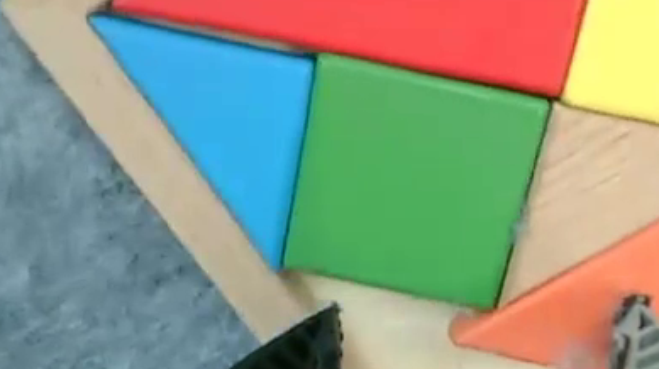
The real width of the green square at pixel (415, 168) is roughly 3 cm.
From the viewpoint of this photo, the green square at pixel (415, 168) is 12 cm away.
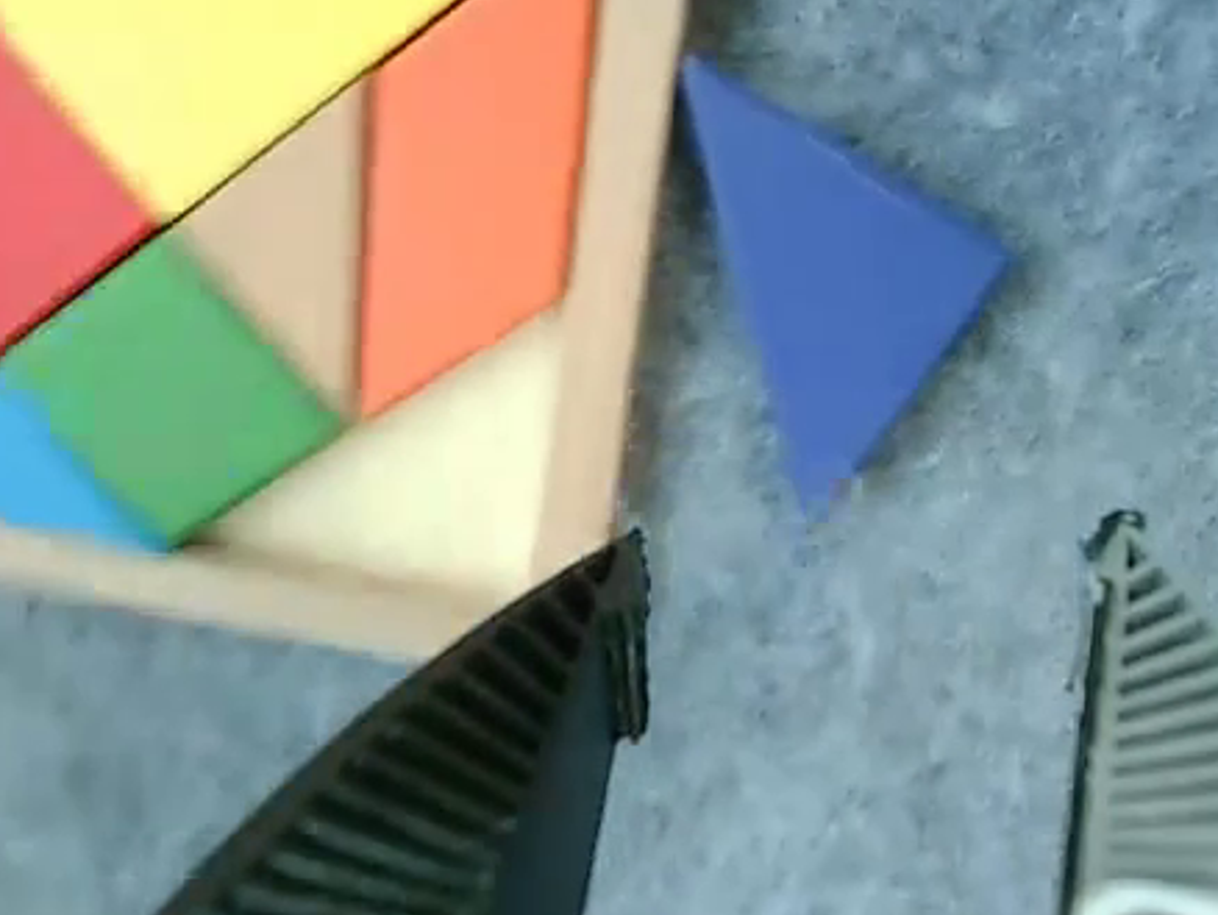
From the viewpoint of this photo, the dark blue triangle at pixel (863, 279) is 16 cm away.
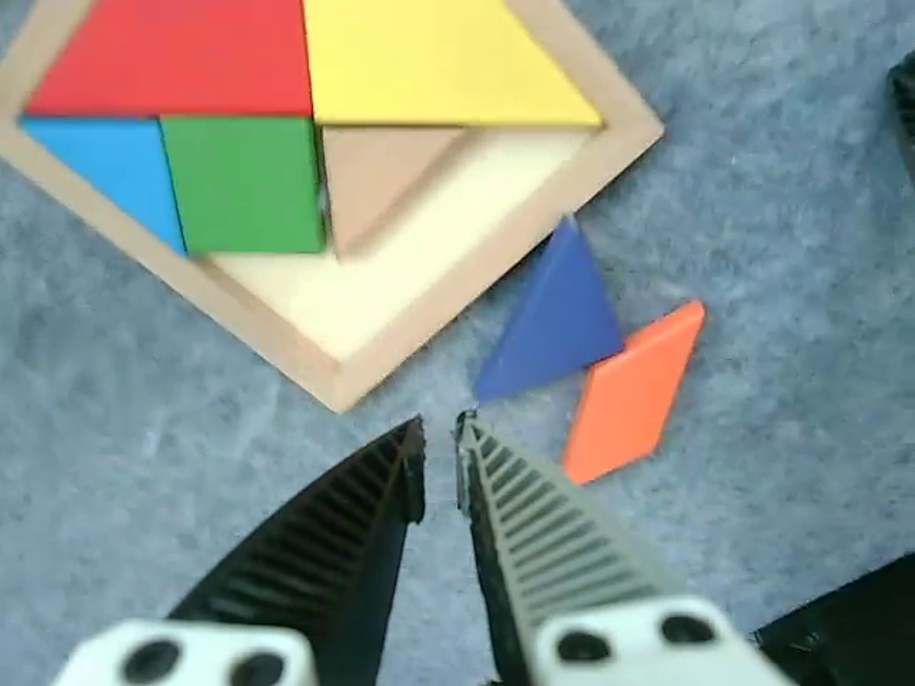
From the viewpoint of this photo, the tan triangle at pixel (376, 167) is 16 cm away.
